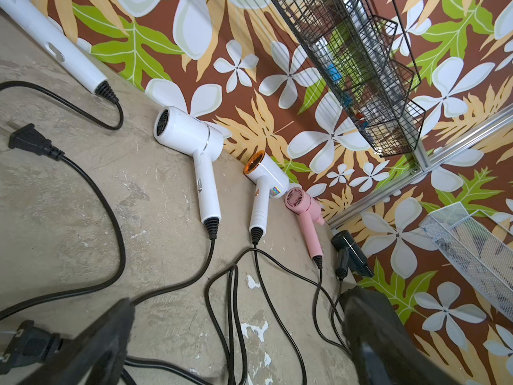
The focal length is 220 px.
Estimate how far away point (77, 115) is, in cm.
29.5
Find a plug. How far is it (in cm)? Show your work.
Location: (27, 139)
Edges: (27, 151), (34, 125)
Size in the image = √((34 - 27)² + (151 - 125)²) = 27 px
True size ≈ 2.7 cm
Depth = focal length · true size / size in the image = 220 · 2.7 / 27 = 22.0 cm
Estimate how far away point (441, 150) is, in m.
0.745
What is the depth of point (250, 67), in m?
0.486
